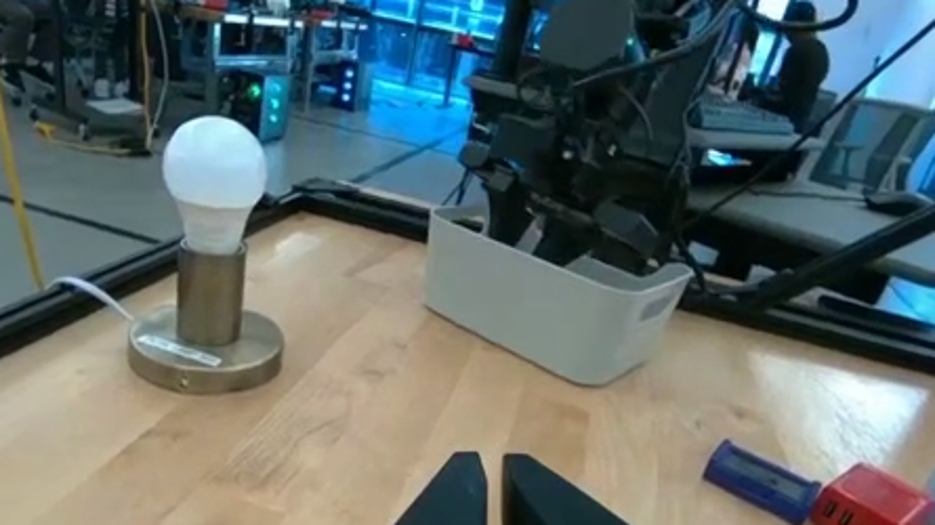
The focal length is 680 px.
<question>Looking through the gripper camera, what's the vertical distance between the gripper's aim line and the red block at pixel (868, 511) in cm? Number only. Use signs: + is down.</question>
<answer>+15.4</answer>
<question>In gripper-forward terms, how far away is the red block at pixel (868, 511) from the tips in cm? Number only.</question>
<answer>23.1</answer>
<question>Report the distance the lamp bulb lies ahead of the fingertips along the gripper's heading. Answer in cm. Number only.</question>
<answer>29.7</answer>
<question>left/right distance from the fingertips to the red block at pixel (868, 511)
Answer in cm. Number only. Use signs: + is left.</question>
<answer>-23.7</answer>
